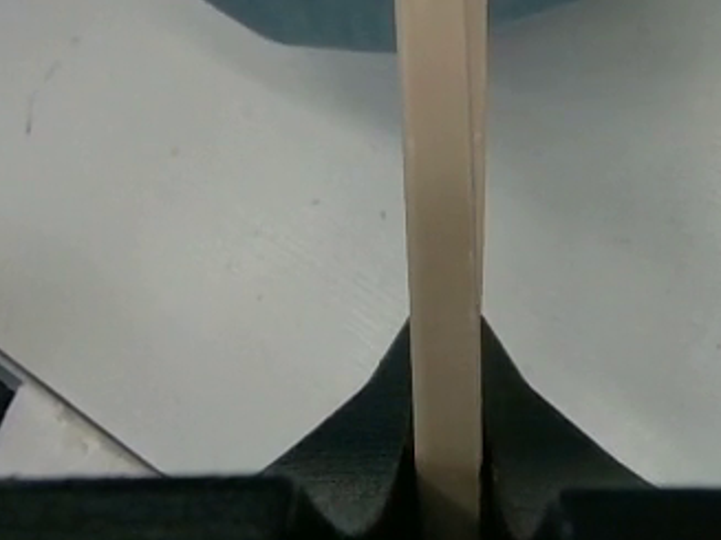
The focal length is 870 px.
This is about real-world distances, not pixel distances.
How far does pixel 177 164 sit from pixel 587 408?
9.68 inches

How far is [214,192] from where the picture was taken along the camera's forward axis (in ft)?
1.514

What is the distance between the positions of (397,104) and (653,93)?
0.404ft

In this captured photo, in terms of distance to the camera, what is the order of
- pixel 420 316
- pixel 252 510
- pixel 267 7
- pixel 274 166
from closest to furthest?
pixel 252 510 → pixel 420 316 → pixel 267 7 → pixel 274 166

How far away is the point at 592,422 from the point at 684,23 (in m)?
0.185

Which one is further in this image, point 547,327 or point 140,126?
point 140,126

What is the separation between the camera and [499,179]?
0.404 metres

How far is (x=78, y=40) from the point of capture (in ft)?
1.625

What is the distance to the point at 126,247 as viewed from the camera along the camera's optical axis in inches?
18.95

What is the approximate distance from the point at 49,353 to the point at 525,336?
265 mm

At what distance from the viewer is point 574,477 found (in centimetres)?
8.1

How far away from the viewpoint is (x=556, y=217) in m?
0.394

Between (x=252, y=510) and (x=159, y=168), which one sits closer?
(x=252, y=510)

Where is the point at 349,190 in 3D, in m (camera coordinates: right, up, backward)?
(-0.005, 0.040, -0.433)

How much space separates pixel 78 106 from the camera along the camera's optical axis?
19.47 inches

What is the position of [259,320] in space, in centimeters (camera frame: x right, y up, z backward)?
(-5.0, -2.5, -45.1)

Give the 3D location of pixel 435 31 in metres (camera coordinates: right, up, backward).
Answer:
(0.007, 0.022, -0.080)

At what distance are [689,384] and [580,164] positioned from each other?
4.32 inches

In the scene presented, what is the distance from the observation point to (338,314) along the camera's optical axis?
0.434m

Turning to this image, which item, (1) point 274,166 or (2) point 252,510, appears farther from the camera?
(1) point 274,166

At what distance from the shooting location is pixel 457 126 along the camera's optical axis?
0.269 ft

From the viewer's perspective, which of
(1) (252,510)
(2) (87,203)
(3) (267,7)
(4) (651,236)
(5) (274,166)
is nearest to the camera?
(1) (252,510)

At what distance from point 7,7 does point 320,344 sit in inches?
10.79
